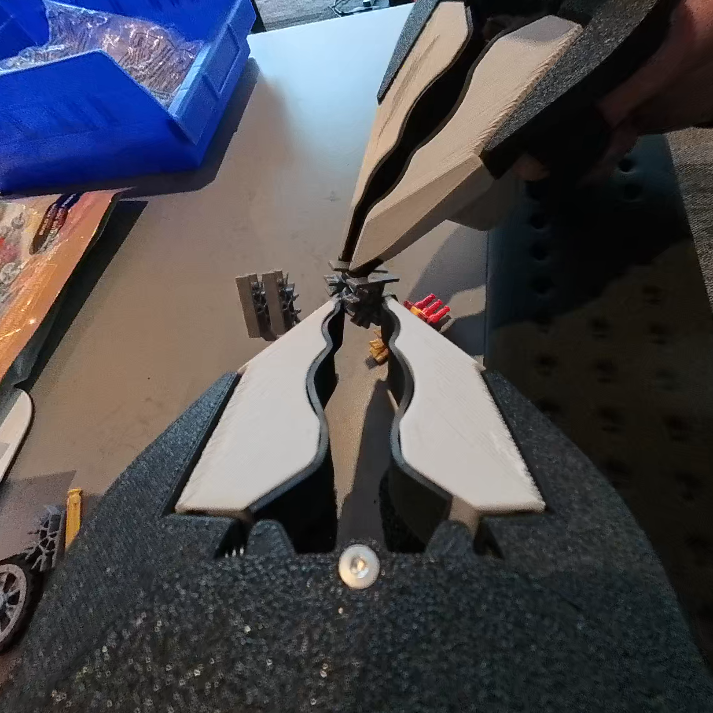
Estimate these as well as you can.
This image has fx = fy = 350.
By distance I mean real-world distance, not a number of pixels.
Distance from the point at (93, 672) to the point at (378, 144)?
roughly 0.158 m
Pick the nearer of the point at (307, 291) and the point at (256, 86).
the point at (307, 291)
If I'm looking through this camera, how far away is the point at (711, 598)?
roughly 0.121 m
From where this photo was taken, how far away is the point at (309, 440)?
roughly 0.077 m
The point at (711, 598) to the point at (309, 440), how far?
roughly 0.152 m
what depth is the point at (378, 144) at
roughly 0.137 m
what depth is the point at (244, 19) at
roughly 0.344 m
